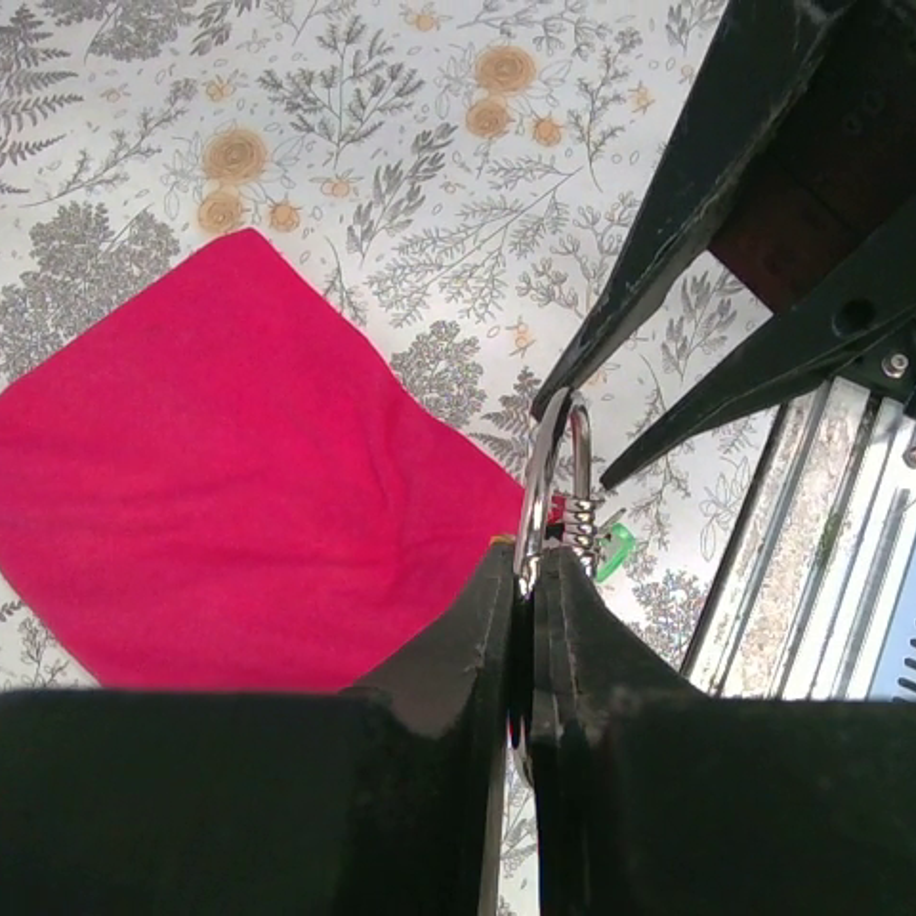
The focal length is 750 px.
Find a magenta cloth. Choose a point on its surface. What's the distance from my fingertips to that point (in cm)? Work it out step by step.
Where the fingertips would meet: at (521, 560), depth ≈ 14.9 cm
Magenta cloth: at (216, 495), depth ≈ 38.5 cm
Ahead = object depth − fingertip depth = 38.5 − 14.9 = 23.6 cm
Right of the fingertips ≈ -16.5 cm
Down from the fingertips ≈ -0.4 cm
Straight-line distance = √(ahead² + right² + down²) = √(23.6² + (-16.5)² + (-0.4)²) = 28.8 cm
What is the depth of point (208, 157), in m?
0.458
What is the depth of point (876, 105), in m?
0.154
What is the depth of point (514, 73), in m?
0.483
